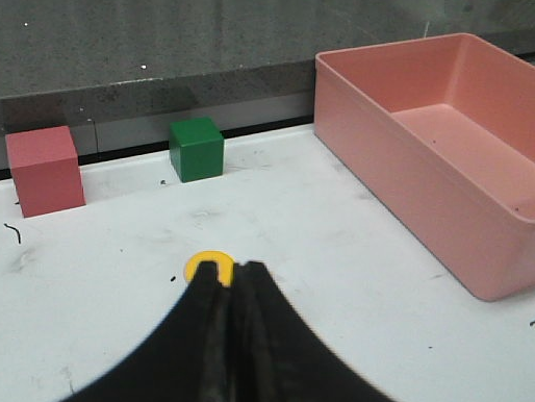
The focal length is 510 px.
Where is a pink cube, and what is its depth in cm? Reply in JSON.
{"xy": [41, 155], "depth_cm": 48.2}
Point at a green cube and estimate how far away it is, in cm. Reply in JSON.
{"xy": [196, 140], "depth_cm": 53.8}
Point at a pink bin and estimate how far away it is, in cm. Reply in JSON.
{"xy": [452, 127], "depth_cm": 67.4}
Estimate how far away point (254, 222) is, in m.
0.512
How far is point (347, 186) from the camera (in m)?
0.564
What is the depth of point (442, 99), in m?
0.721
